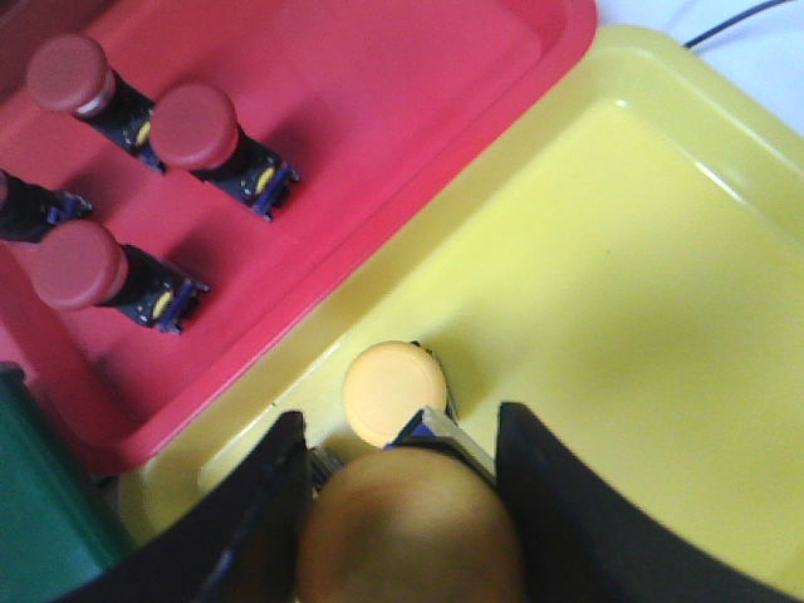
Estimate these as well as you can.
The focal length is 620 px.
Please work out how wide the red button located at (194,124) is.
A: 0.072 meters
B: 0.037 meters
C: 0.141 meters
B: 0.037 meters
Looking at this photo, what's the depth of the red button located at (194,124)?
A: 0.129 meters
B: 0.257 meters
B: 0.257 meters
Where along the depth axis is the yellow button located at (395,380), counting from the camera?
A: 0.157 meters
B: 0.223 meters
B: 0.223 meters
